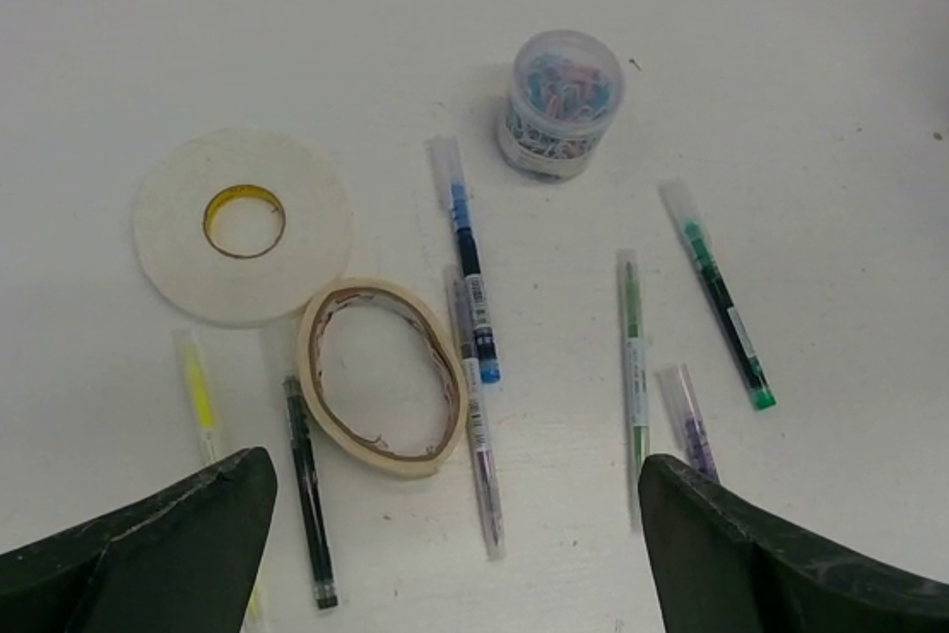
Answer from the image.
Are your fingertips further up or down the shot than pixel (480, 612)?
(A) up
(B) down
A
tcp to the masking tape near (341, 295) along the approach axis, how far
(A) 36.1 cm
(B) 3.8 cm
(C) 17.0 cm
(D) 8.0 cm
C
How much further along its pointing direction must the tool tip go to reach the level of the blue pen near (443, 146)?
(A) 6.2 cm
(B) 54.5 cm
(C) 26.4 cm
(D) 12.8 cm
C
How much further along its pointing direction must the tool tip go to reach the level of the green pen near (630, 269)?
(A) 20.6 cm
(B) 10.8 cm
A
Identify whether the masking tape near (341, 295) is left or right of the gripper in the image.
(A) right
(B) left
B
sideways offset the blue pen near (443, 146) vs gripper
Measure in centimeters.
Left 1.6 cm
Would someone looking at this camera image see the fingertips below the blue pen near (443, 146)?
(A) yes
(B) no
A
